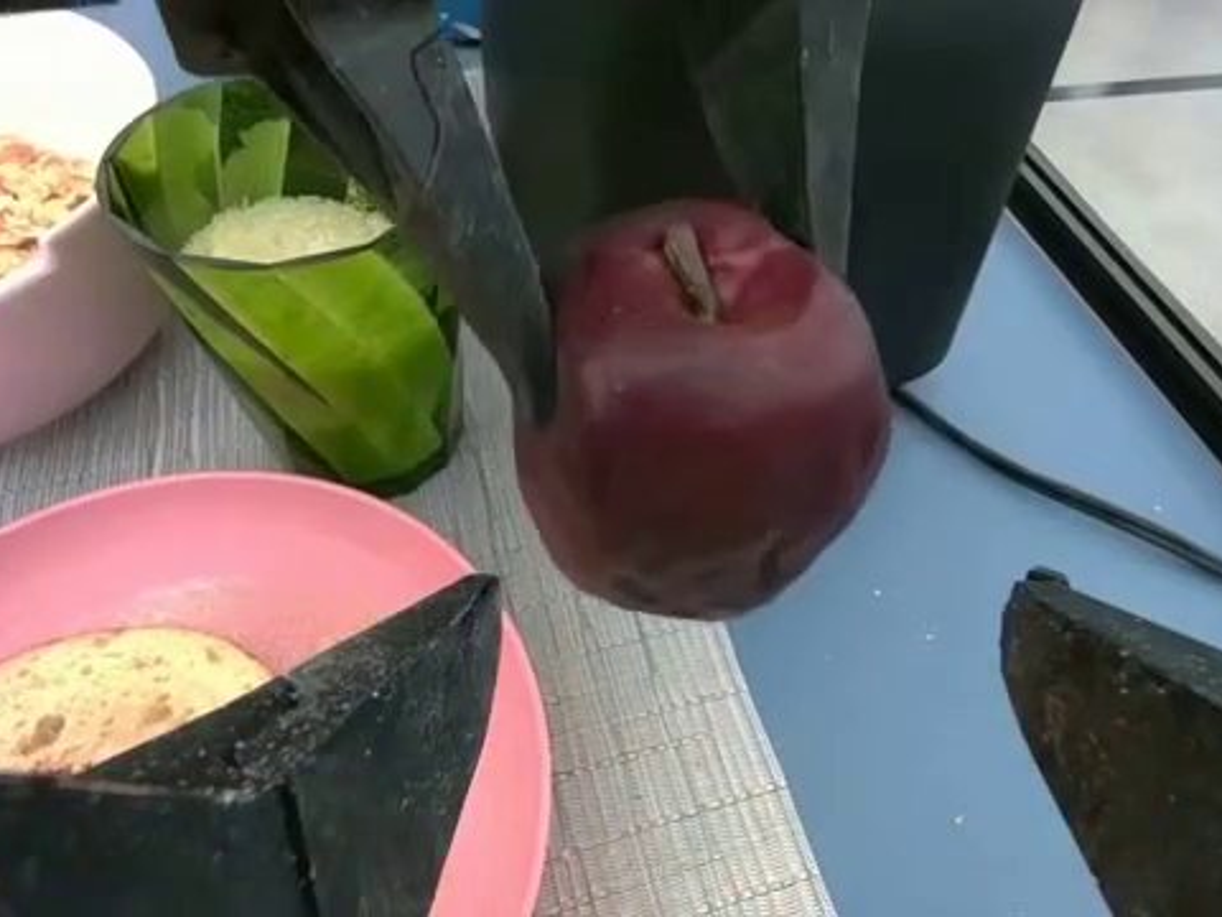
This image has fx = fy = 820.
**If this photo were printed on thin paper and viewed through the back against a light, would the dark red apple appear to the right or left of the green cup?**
left

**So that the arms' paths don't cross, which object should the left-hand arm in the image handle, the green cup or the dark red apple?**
the green cup

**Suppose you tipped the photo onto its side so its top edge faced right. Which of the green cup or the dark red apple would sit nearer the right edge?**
the green cup

